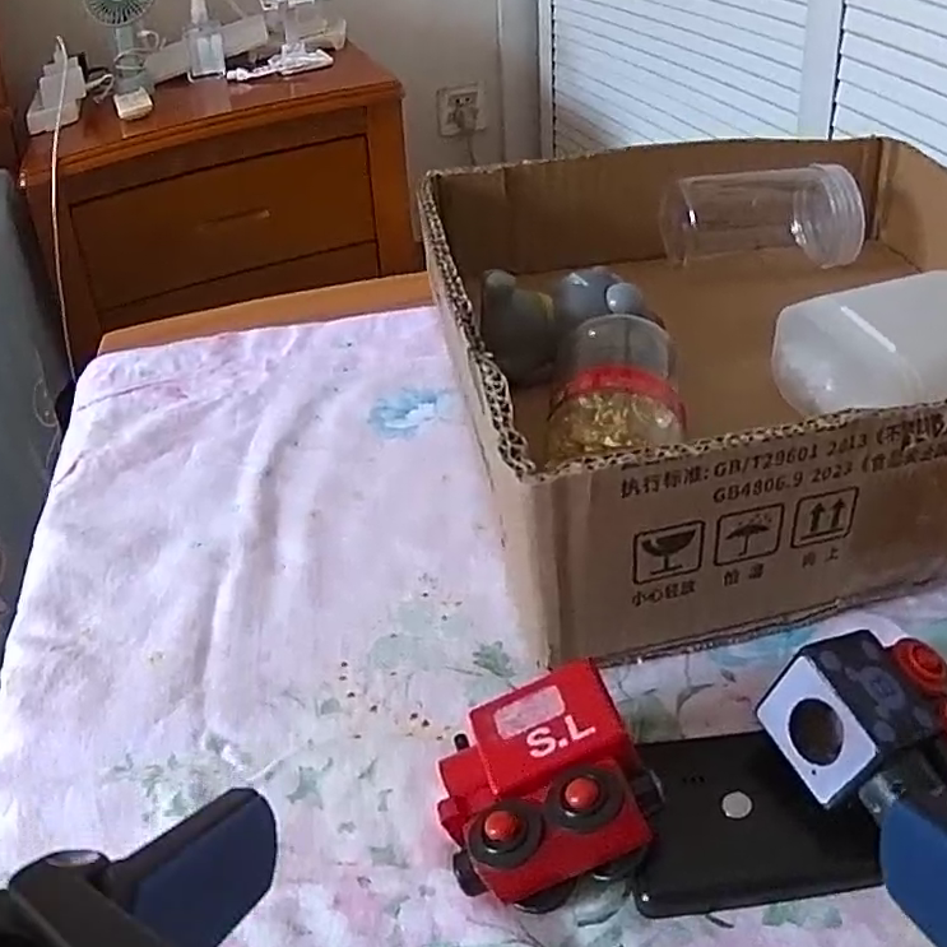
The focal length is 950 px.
1. Looking from the bottom of the picture upward, is the red toy train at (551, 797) seen earlier than the grey toy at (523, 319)?
Yes.
2. Starting a slow downward pan at the top of the picture, which would a viewer see before the other: the red toy train or the grey toy?
The grey toy.
3. A gripper starting at the camera moves straight at a fixed speed. Which of the grey toy or the red toy train takes more time to reach?
The grey toy.
